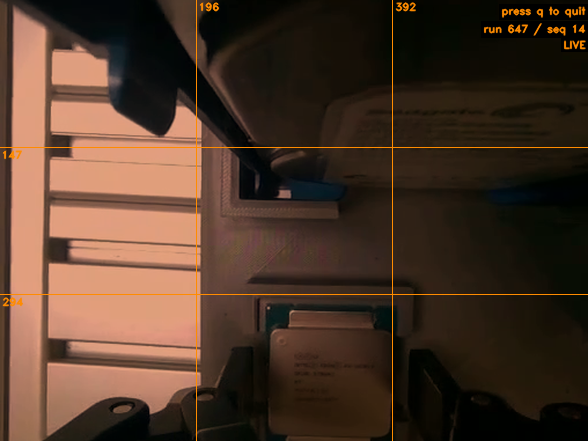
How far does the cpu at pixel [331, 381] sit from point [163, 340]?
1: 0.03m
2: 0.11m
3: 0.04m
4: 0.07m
4
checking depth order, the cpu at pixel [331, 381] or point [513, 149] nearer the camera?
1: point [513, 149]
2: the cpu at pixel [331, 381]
1
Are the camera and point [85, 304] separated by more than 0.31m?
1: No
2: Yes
1
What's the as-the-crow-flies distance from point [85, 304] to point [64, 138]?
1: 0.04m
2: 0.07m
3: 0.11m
2
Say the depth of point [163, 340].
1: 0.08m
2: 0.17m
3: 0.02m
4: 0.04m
2
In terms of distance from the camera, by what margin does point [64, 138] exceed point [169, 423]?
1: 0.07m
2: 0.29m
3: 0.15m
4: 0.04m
1
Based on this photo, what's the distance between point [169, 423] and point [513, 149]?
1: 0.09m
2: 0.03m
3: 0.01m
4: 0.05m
1
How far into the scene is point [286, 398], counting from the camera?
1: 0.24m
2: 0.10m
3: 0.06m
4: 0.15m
4
